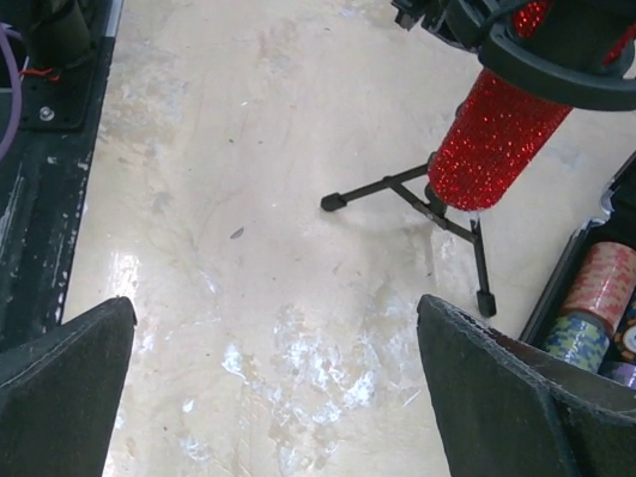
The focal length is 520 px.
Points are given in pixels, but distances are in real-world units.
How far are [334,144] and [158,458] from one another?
314 mm

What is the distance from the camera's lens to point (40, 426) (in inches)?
3.38

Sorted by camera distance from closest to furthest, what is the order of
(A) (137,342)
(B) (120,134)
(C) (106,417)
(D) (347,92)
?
(C) (106,417)
(A) (137,342)
(B) (120,134)
(D) (347,92)

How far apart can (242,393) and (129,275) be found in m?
0.139

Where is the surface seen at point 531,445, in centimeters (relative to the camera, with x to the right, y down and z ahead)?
(3.6, 3.5, 9.0)

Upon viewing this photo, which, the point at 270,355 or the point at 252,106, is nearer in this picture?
the point at 270,355

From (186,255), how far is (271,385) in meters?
0.132

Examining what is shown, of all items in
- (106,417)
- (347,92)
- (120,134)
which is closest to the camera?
(106,417)

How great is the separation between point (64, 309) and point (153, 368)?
9.2 centimetres

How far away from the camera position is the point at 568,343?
0.381 m

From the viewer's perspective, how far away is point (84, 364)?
108mm

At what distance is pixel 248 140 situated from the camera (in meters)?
0.500

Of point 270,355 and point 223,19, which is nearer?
point 270,355

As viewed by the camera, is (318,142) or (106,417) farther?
(318,142)

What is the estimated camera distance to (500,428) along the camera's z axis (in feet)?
0.332

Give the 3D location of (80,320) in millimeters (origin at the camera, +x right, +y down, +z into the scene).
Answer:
(-57, 20, 121)

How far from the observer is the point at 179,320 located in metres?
0.414

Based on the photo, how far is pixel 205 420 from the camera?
0.380 meters

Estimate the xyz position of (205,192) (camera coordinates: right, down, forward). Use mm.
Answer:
(-104, -42, 470)

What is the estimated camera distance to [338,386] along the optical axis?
1.308 ft

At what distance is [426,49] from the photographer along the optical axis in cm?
56.9

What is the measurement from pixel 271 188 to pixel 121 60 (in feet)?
0.746

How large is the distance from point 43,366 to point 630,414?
0.316ft
